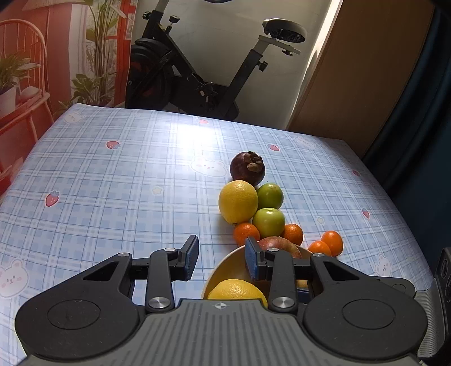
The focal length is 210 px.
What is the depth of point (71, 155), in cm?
31.4
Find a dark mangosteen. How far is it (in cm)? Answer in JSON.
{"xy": [247, 168], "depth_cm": 32.7}
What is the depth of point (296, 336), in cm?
4.4
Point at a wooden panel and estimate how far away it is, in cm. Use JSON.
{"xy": [352, 84], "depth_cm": 52.9}
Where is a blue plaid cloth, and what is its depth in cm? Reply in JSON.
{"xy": [113, 197], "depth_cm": 28.3}
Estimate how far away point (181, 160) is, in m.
0.374
